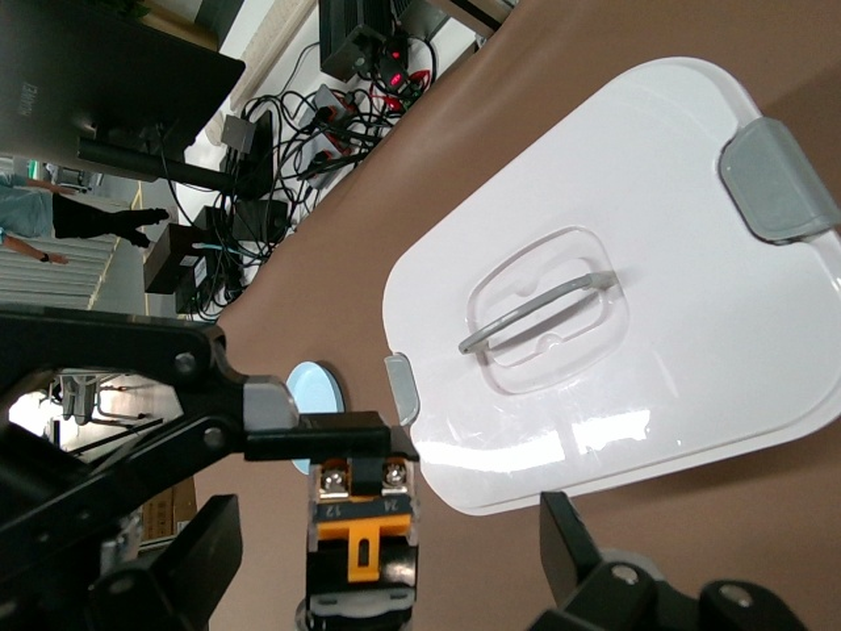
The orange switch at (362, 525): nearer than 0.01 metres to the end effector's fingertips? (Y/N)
N
